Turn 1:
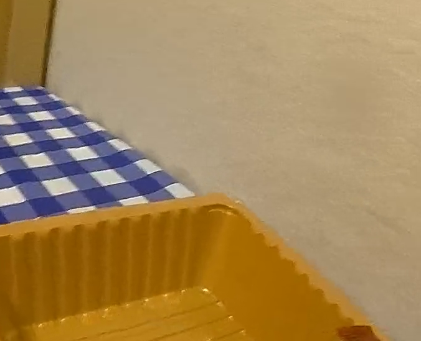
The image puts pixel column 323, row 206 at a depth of 380 millimetres.
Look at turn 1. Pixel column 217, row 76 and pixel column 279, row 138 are 90 millimetres apart.
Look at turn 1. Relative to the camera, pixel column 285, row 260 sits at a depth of 304 millimetres.
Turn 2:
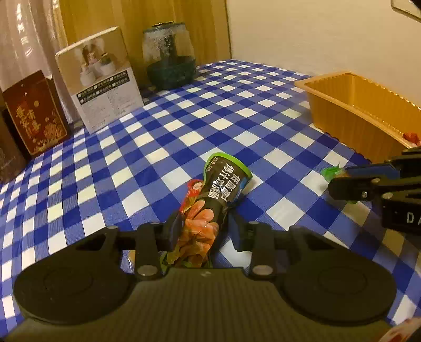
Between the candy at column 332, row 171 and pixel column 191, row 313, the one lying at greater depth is the candy at column 332, row 171.
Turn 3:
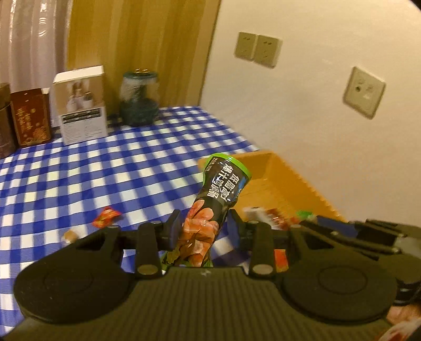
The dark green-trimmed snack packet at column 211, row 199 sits 148 millimetres from the camera.
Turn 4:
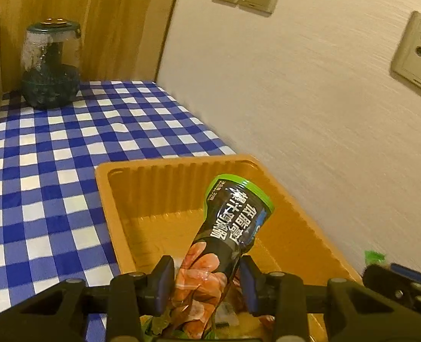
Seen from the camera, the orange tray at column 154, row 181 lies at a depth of 316 millimetres.
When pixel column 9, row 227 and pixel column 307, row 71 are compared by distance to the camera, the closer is pixel column 9, row 227.
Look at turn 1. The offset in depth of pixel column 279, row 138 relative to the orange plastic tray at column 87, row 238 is 125 millimetres.
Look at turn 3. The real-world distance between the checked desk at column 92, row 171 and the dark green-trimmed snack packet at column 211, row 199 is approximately 347 millimetres.
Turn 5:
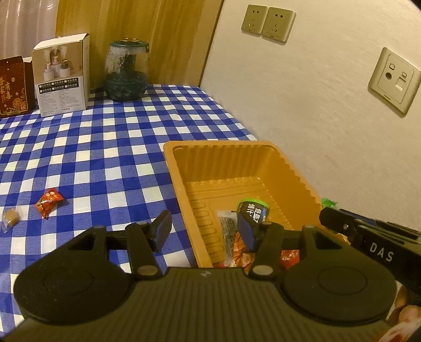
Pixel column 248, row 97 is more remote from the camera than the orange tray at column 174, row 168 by 250 millimetres.
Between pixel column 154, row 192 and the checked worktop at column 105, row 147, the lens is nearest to pixel column 154, row 192.
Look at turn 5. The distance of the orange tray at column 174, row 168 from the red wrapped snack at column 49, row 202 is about 188 millimetres.
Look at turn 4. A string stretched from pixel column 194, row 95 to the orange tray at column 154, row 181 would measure 327 millimetres.
